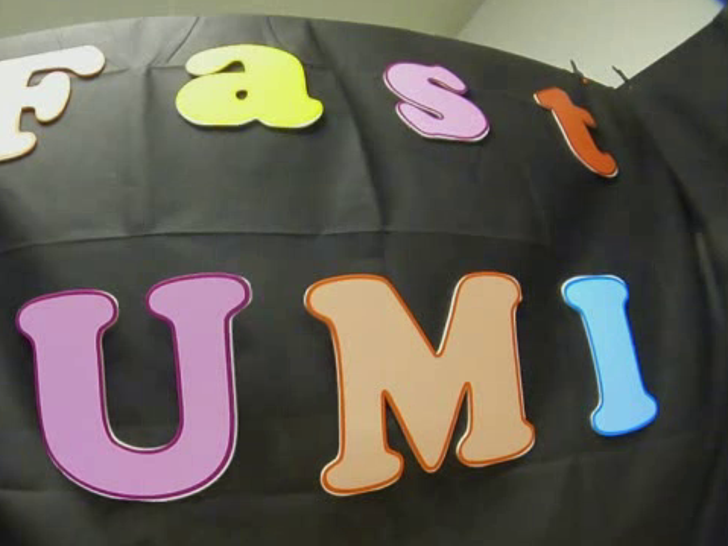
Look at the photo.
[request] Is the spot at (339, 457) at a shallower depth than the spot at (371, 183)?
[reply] Yes.
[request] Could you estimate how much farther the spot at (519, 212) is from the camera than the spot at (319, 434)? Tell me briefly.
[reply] Looks like 24.5 centimetres.
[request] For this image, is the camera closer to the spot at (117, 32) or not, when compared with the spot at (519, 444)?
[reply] No.
